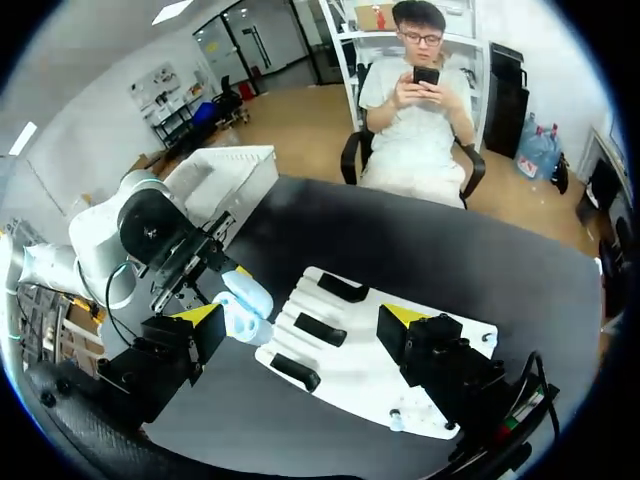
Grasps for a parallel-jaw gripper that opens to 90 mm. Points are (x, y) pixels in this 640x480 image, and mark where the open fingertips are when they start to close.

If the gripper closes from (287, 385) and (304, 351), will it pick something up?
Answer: Yes

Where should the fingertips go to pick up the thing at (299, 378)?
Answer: [[291, 385], [308, 357]]

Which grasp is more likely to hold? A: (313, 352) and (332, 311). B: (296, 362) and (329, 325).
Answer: A

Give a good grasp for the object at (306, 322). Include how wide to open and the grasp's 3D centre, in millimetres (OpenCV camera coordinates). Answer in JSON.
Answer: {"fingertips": [[315, 346], [330, 317]], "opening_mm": 42, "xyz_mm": [18, 122, 242]}

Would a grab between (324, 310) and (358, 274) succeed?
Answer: Yes

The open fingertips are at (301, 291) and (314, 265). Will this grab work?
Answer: No

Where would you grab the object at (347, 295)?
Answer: [[337, 306], [350, 278]]

